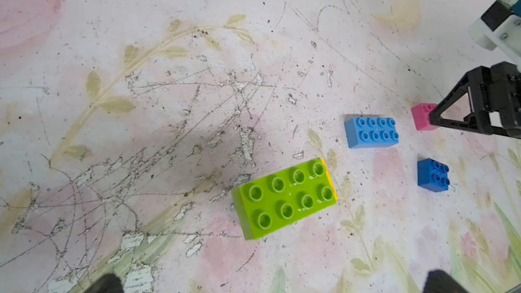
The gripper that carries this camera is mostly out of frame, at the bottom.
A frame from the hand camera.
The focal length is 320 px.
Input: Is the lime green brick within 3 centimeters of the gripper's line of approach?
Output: no
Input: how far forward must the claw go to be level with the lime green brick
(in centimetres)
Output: 9.7
